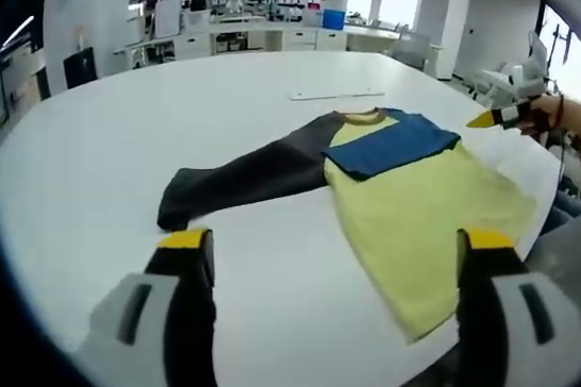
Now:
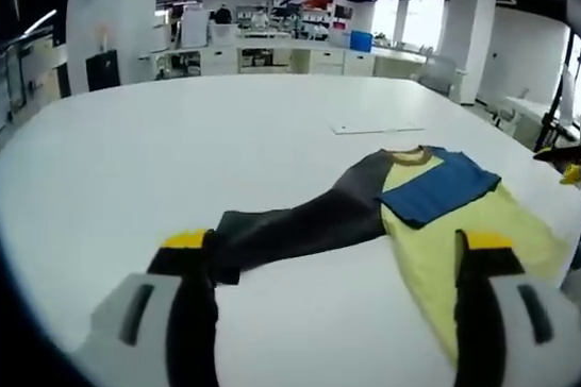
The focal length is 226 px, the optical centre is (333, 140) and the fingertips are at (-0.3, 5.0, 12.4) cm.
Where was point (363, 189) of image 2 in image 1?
[309, 145]
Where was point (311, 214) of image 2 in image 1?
[254, 164]
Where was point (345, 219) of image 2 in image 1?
[287, 170]
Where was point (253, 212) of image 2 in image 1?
[206, 169]
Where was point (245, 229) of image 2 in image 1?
[193, 181]
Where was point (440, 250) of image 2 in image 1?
[384, 201]
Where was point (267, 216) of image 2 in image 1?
[215, 169]
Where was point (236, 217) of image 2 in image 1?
[187, 173]
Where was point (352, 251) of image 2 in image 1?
[293, 200]
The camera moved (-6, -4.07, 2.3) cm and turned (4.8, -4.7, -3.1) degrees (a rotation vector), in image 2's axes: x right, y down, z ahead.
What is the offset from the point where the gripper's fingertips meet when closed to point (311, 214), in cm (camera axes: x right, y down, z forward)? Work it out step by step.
In image 1: (254, 164)
Lens distortion: too large to triangulate
Depth by eye ≈ 27.1 cm
Right of the camera ≈ -2.8 cm
Down from the camera ≈ 9.3 cm
Offset = (right, down, depth) - fingertips = (-2.8, 9.3, 27.1) - (-0.3, 5.0, 12.4) = (-2.5, 4.3, 14.7) cm
Is that point where the fingertips would close? no
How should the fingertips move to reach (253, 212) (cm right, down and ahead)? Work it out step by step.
In image 1: (206, 169)
Lens distortion: too large to triangulate
Depth by eye ≈ 27.6 cm
Right of the camera ≈ -10.6 cm
Down from the camera ≈ 9.5 cm
Offset = (right, down, depth) - fingertips = (-10.6, 9.5, 27.6) - (-0.3, 5.0, 12.4) = (-10.3, 4.5, 15.2) cm
Is that point where the fingertips would close? no
